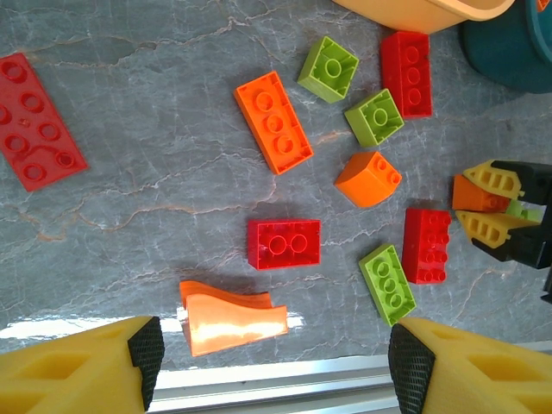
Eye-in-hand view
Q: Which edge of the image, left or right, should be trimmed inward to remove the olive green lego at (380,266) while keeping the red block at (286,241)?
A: right
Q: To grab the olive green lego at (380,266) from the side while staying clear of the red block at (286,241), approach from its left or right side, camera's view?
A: right
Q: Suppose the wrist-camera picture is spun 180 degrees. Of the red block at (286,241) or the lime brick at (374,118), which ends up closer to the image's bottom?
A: the lime brick
